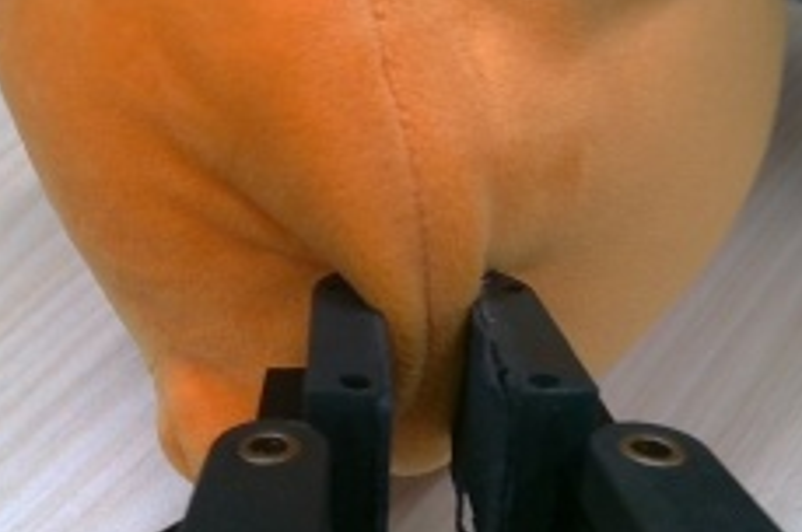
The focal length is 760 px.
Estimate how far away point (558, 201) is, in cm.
9.8
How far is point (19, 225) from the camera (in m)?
0.20
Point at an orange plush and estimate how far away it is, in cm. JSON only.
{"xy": [397, 78], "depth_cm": 9.7}
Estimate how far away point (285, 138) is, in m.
0.10
